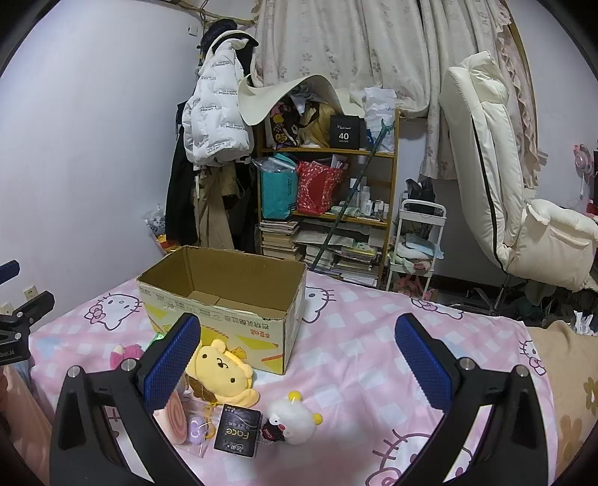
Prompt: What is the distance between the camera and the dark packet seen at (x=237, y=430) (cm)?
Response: Somewhere near 19.6 cm.

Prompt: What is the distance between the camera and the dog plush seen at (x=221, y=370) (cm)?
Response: Somewhere near 25.0 cm.

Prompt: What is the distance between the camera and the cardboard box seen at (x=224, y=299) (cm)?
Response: Somewhere near 44.0 cm.

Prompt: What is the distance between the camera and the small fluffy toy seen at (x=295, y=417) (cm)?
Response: Somewhere near 20.7 cm.

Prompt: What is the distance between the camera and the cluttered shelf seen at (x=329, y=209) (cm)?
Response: Somewhere near 115.1 cm.

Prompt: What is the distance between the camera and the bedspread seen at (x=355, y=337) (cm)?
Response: Somewhere near 36.4 cm.

